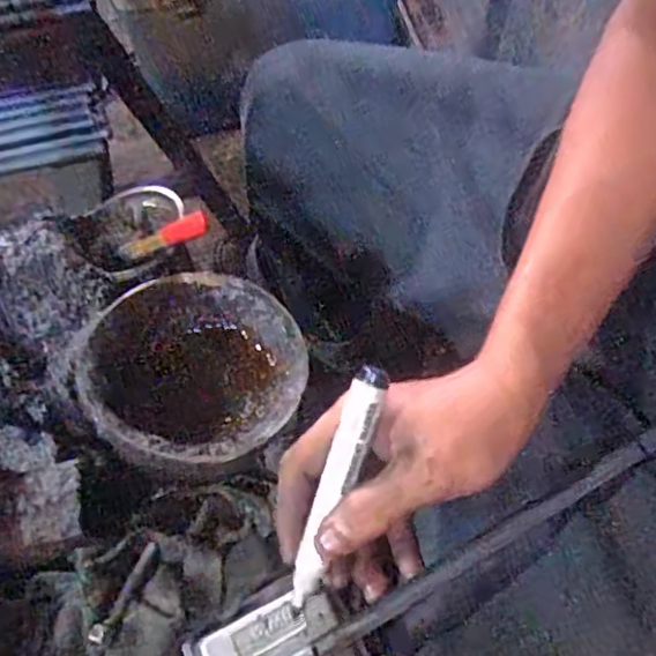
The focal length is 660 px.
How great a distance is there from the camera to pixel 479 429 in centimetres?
30.9

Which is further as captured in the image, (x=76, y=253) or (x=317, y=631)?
(x=76, y=253)

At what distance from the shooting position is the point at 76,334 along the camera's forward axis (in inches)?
14.93

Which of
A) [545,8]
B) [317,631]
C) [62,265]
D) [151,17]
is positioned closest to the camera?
[317,631]

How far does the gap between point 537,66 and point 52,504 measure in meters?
0.874

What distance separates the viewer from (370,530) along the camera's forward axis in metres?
0.296

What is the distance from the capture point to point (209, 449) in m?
0.365

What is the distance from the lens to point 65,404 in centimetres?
36.5

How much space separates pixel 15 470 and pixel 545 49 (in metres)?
0.883

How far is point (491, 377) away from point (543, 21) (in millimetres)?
770

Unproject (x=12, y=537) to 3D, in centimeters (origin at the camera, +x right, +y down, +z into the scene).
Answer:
(-15.7, 10.4, 32.6)

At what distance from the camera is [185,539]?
363 millimetres

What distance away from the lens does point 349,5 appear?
1130mm

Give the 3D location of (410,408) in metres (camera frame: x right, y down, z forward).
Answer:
(0.040, 0.039, 0.317)

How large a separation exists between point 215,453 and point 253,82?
15.55 inches

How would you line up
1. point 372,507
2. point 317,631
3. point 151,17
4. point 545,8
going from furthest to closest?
1. point 151,17
2. point 545,8
3. point 317,631
4. point 372,507

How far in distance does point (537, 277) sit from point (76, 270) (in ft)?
0.872

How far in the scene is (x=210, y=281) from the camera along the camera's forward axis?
0.409 metres

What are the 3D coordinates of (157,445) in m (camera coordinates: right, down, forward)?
(-0.092, 0.064, 0.355)

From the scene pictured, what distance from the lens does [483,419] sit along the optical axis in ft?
1.021

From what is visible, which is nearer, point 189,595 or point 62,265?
point 189,595

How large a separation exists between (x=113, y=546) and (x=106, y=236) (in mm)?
202

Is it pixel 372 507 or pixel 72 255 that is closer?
pixel 372 507
